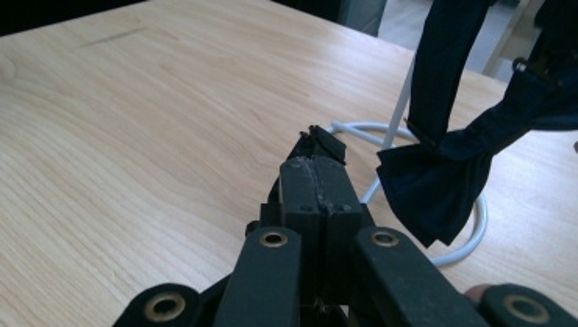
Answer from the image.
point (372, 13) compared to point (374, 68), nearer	point (374, 68)
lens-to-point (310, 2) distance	133.3 cm
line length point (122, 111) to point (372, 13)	177.4 cm
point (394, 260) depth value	6.6 cm
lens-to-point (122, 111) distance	27.8 cm
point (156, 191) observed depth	21.9 cm
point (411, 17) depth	251.7 cm
